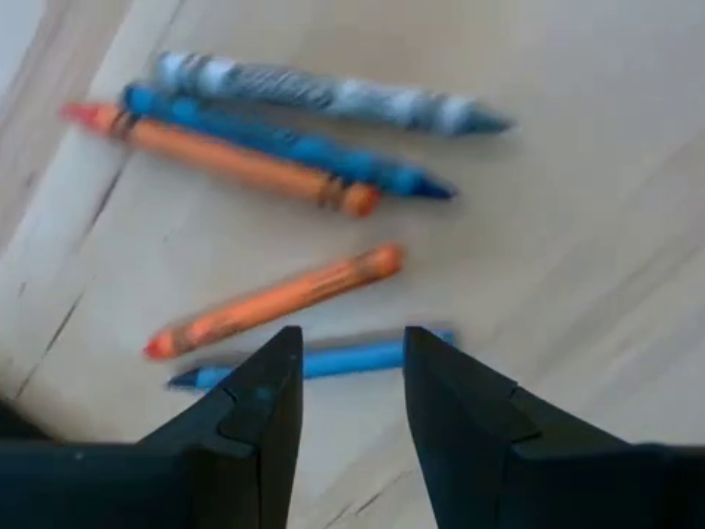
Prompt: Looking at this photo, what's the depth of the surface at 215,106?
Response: 12.3 centimetres.

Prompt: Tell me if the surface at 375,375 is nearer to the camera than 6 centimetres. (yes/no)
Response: No.

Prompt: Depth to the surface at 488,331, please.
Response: 14.0 centimetres.

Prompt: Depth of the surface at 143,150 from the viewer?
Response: 13.2 centimetres.

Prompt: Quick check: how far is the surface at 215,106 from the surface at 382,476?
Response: 12.7 centimetres.

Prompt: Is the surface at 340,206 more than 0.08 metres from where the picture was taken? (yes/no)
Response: Yes.

